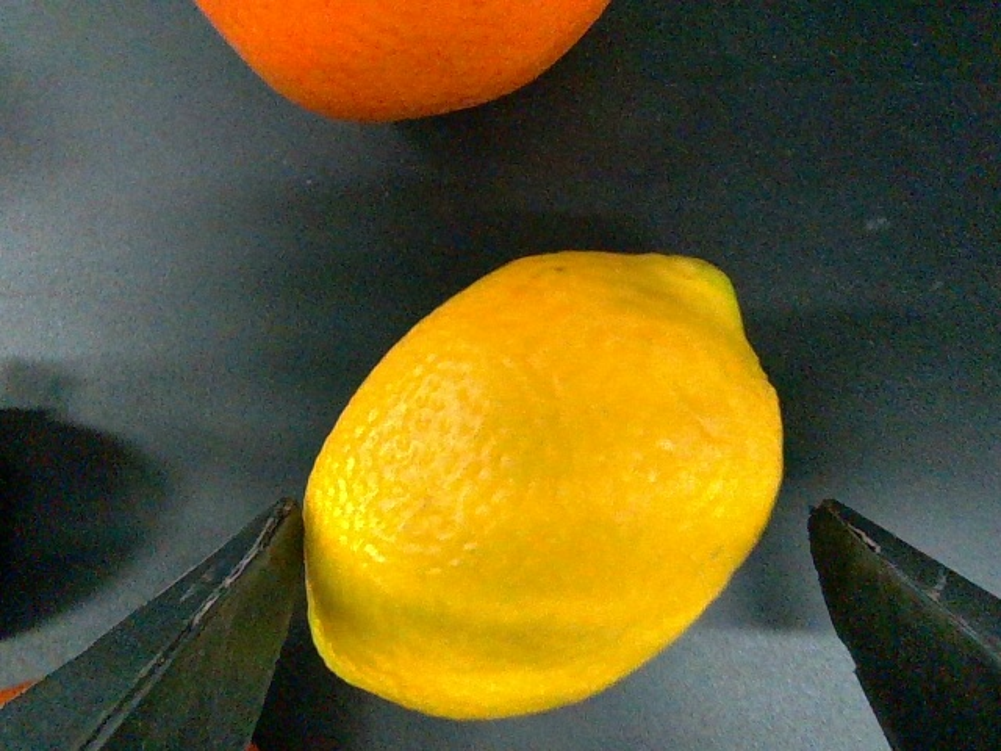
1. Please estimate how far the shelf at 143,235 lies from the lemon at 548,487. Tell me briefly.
approx 13.3 centimetres
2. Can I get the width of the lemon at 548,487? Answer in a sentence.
It's about 7.0 centimetres across.
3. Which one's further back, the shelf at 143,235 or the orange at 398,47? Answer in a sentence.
The more distant is the shelf.
